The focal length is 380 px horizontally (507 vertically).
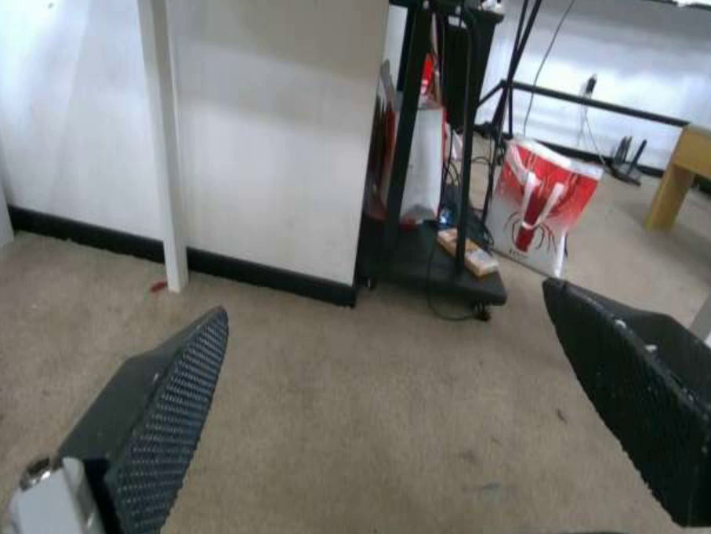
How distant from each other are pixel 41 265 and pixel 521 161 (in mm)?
1376

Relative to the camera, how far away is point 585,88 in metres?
2.664

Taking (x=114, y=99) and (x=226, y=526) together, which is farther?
(x=114, y=99)

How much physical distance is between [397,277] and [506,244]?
1.762ft

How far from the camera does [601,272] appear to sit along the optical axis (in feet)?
4.692

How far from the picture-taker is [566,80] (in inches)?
104.51

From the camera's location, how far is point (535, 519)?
634mm

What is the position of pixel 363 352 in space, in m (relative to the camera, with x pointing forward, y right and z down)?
(0.862, 0.020, 0.147)

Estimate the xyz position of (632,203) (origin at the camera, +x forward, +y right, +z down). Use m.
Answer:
(2.203, 1.605, -0.276)

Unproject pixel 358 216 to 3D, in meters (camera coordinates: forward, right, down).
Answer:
(0.893, 0.009, -0.088)

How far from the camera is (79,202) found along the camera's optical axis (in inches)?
37.03

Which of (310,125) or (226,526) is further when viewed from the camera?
(310,125)

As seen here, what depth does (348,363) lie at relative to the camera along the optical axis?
2.719ft

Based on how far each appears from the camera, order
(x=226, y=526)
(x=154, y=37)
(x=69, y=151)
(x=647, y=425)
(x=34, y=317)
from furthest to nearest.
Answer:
(x=69, y=151)
(x=34, y=317)
(x=154, y=37)
(x=226, y=526)
(x=647, y=425)

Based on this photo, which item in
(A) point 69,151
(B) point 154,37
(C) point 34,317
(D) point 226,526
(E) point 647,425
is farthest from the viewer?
(A) point 69,151

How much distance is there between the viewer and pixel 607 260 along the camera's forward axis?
1519 millimetres

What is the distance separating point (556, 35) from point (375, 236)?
221.5 centimetres

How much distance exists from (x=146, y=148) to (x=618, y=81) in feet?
9.806

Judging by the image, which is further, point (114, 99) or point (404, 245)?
point (404, 245)

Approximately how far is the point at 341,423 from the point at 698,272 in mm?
1739

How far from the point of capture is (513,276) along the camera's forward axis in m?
1.263

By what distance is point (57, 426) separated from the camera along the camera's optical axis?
2.001 ft

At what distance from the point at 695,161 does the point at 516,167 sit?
1.089 metres
